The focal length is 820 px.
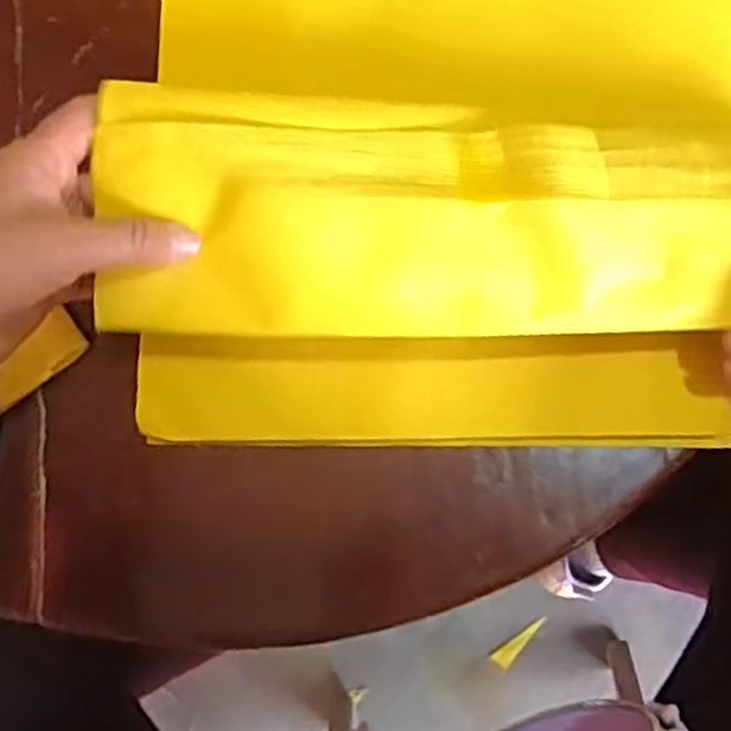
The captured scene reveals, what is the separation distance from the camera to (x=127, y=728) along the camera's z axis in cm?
51.4

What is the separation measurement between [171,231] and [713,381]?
0.905ft

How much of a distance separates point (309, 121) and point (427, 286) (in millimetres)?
99

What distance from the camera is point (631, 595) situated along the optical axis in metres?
0.899

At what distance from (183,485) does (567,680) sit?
61.9 centimetres

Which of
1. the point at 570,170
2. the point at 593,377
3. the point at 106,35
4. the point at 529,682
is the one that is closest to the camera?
the point at 570,170

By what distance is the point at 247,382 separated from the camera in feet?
1.427

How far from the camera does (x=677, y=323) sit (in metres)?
0.364

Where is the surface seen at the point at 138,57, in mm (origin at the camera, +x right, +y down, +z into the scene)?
(-134, -184, 486)

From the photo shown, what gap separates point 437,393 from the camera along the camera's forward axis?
1.419 feet

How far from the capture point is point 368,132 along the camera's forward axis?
15.00 inches

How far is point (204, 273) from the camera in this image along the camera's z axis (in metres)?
0.370

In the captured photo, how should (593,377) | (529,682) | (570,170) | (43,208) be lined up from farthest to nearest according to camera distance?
(529,682)
(593,377)
(570,170)
(43,208)

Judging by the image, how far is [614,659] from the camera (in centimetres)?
90.0

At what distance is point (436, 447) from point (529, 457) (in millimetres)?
50

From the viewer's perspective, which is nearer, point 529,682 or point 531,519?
point 531,519

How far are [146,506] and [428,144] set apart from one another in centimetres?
24.5

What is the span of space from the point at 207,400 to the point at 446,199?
167mm

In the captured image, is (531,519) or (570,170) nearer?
(570,170)

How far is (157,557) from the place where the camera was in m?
0.458

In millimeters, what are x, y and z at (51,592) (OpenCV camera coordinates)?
(-163, 118, 452)

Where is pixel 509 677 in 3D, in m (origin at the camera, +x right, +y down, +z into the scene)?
(0.160, 0.337, 0.910)
